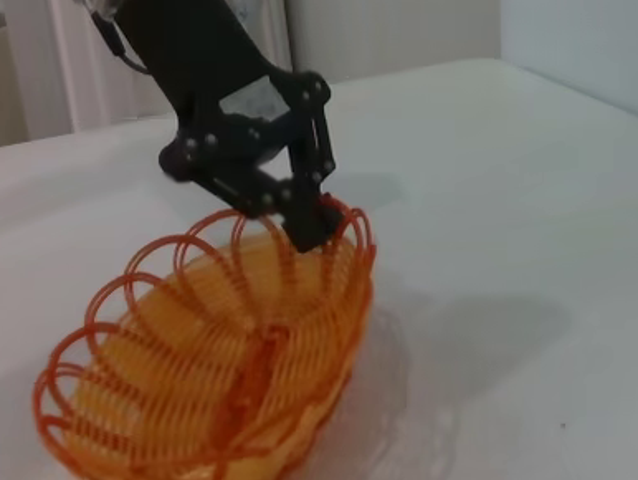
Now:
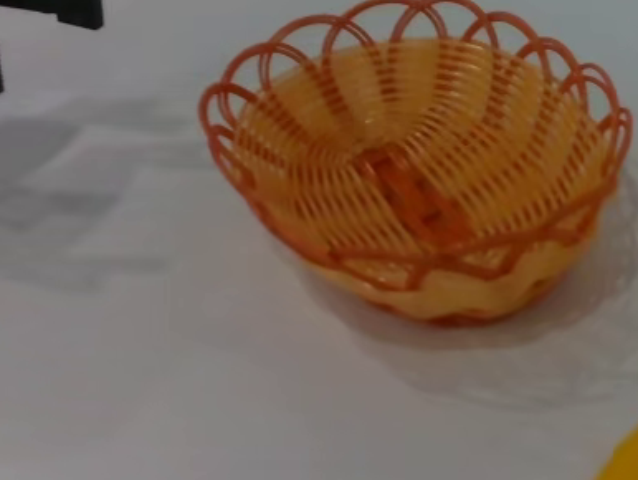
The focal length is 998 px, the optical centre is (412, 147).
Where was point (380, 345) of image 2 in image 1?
out of view
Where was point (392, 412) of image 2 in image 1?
out of view
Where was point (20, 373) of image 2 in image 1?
out of view
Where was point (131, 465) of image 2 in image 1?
out of view
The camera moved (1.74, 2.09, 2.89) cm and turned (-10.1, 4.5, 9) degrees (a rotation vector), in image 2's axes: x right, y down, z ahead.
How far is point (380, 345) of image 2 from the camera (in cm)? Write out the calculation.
Same point in image 1: out of view, so can't triangulate
Depth ≈ 29.7 cm
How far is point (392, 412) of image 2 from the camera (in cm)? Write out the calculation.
Same point in image 1: out of view, so can't triangulate
Depth ≈ 27.4 cm
